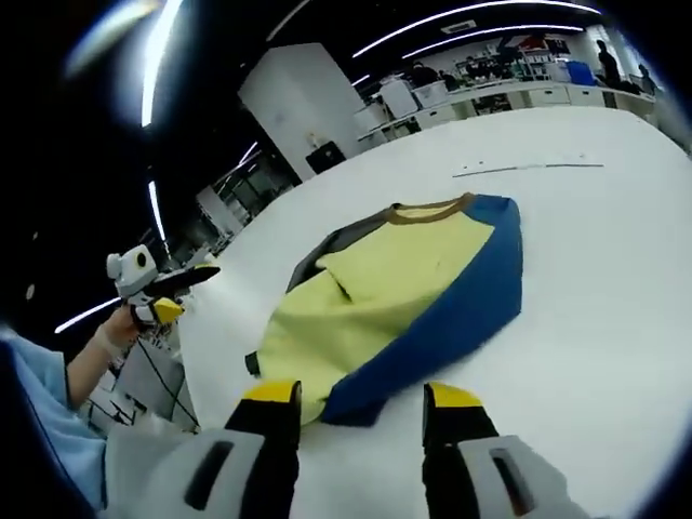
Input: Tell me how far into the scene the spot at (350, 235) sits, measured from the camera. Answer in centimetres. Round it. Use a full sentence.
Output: From where the picture was taken, the spot at (350, 235) is about 38 cm away.
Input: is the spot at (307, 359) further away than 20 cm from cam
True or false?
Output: False.
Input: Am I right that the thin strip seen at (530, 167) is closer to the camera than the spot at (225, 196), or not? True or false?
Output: True.
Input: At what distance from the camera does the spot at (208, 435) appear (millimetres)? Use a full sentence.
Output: The spot at (208, 435) lies at roughly 49 mm from the camera.
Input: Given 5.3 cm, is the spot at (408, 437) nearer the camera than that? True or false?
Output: False.
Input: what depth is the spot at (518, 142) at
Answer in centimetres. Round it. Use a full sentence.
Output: The depth of the spot at (518, 142) is 33 cm.
